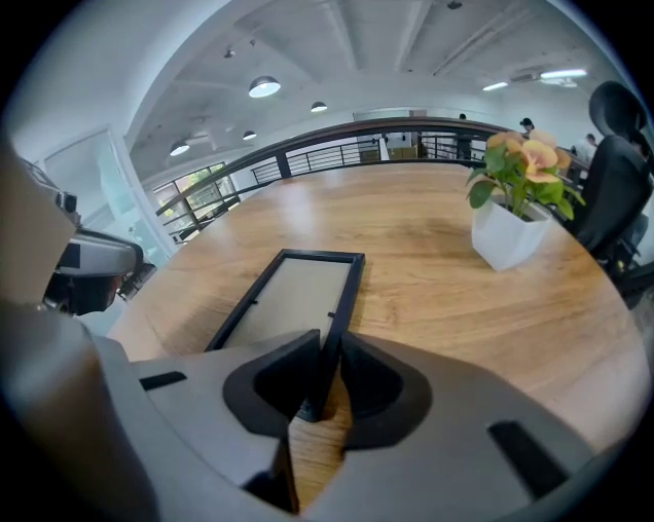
**Point (382, 177) is how far from point (239, 281)?
[A] 258 millimetres
[B] 502 millimetres**
B

**For this image, determine the depth of point (382, 177).
[A] 731 millimetres
[B] 1166 millimetres
[C] 458 millimetres**
C

**Point (360, 139) — depth?
[A] 2688 millimetres
[B] 7987 millimetres
[C] 4633 millimetres
[D] 1559 millimetres**
C

**Compute the norm of the vector from point (370, 241) to point (259, 135).
[A] 6597 millimetres
[B] 3273 millimetres**
A

**What's the distance from my viewpoint to point (279, 191)?
[A] 886 millimetres
[B] 570 millimetres**
B

**Hey, which is nearer the camera, point (320, 317) or point (259, 135)?
[A] point (320, 317)
[B] point (259, 135)**
A

